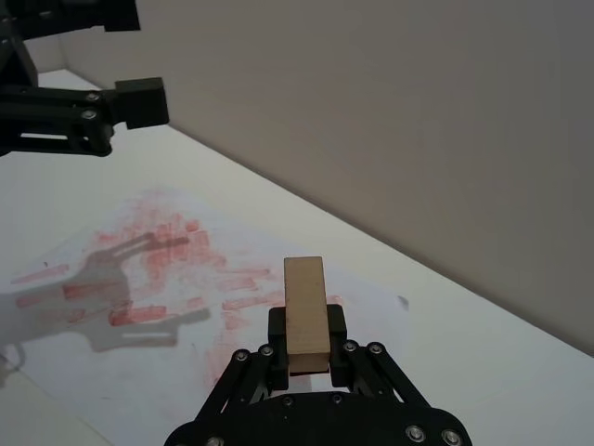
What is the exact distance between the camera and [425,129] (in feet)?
0.971

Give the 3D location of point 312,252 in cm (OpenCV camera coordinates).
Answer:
(1.4, 2.7, 33.8)

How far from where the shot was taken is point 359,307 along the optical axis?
304mm

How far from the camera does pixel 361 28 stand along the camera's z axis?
0.948ft

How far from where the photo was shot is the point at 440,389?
26.1 centimetres

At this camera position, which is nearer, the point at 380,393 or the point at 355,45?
the point at 380,393

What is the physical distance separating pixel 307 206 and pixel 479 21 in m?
0.213

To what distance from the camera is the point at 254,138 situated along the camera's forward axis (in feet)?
1.389

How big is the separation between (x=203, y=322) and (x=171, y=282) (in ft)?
0.159

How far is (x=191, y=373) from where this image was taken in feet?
0.845

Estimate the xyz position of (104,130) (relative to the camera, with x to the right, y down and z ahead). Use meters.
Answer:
(-0.077, -0.037, 0.144)

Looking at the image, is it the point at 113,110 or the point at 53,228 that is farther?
the point at 53,228

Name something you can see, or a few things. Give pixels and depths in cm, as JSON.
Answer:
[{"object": "stamp", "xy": [306, 315], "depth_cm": 16.1}]

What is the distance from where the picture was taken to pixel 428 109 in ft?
0.940

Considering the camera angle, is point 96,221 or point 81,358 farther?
point 96,221

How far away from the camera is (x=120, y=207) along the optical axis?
36.1cm

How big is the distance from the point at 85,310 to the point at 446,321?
28.7 centimetres

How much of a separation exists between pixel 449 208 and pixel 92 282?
0.307m
